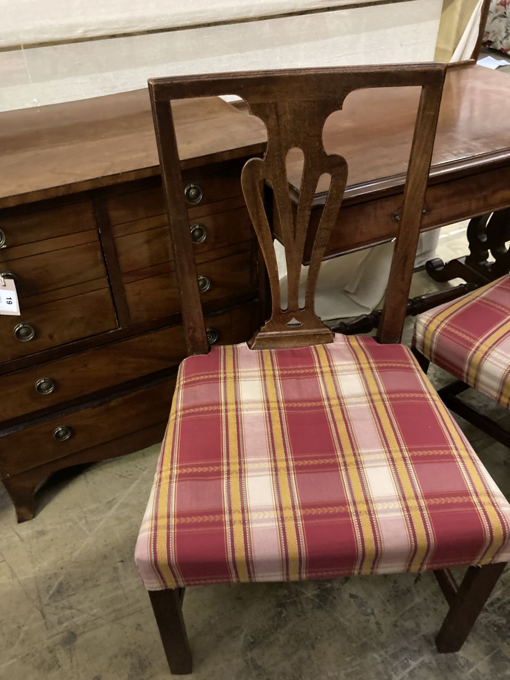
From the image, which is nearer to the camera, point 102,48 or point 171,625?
point 171,625

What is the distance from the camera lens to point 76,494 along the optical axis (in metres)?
1.58

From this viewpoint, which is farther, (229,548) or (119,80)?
(119,80)

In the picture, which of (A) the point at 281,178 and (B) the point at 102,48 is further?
(B) the point at 102,48

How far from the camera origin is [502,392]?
1.19 metres

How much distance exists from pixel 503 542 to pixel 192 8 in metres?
1.49

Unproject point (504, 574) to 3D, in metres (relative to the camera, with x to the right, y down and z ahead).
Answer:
(0.65, 0.61, 1.36)

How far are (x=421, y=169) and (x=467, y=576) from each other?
0.80m

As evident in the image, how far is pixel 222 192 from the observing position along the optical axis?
1.19 m

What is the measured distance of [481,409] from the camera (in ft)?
5.78

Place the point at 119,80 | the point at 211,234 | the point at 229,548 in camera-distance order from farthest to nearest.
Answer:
the point at 119,80
the point at 211,234
the point at 229,548

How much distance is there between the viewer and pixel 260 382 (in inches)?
43.7

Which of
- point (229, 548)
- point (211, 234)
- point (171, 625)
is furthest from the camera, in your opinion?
point (211, 234)

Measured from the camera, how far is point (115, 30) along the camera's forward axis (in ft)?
4.57

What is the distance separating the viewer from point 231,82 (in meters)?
0.90

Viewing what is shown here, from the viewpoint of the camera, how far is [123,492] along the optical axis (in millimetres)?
1582

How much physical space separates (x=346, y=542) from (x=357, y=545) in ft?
0.06

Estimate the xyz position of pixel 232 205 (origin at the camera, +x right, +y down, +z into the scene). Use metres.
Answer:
(-0.05, -0.32, 1.22)

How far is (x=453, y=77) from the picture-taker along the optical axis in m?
1.66

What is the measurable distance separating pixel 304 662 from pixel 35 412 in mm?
893

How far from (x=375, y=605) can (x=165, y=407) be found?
77cm

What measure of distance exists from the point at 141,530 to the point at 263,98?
78 cm

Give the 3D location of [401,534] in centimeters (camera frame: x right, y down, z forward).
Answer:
(24, 32, 86)
